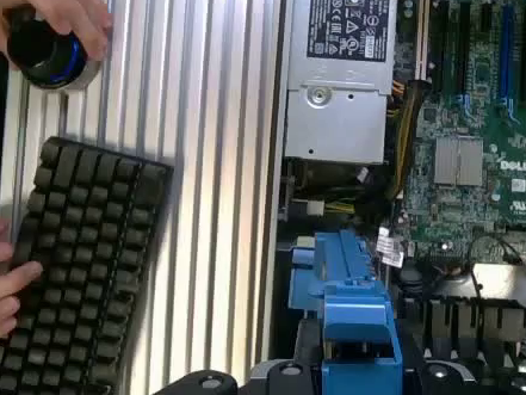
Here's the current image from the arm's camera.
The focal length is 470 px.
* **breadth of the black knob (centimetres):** 5.0
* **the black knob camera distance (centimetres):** 42.1
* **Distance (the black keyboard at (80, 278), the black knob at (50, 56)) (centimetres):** 20.3
